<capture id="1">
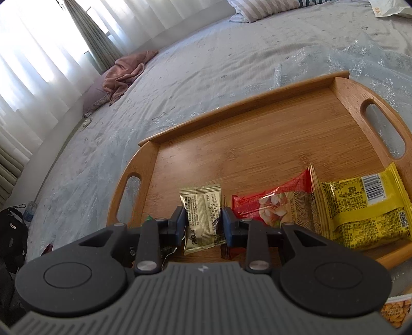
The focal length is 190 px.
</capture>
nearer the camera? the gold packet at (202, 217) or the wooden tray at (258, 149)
gold packet
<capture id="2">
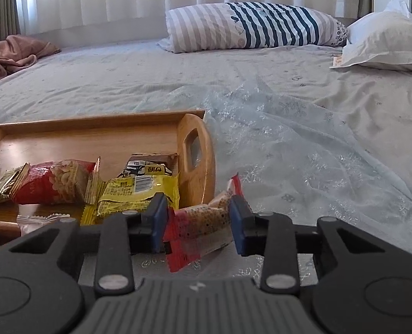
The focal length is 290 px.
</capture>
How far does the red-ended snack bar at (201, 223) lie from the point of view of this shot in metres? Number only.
0.149
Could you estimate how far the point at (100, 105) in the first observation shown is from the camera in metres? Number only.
1.046
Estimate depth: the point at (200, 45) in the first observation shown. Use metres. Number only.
0.795
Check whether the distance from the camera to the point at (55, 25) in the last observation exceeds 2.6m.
no
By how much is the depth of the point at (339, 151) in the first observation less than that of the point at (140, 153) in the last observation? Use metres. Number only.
0.175
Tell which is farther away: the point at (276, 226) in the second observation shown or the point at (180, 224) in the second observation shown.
point at (180, 224) in the second observation shown
